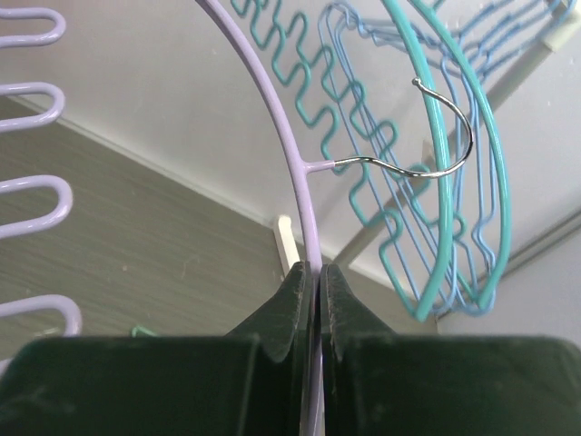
**Question:** What's the z-distance of pixel <219, 170> from the camera?
**Answer:** 28.9 in

**Question:** Say the depth of pixel <217, 65>.
**Answer:** 24.1 in

**Question:** What is the depth value of pixel <577, 154>?
**Answer:** 25.4 in

**Question:** Checking: how far is pixel <343, 30> from my camera right now?
**Answer:** 22.2 in

**Question:** Using depth, how far is pixel <415, 262> from pixel <577, 154>?
**Answer:** 14.6 in

**Question:** Determine the additional camera distance of pixel <267, 144> over pixel <72, 213>.
**Answer:** 4.9 in

**Question:** please estimate depth for pixel <415, 262>
**Answer:** 33.6 in

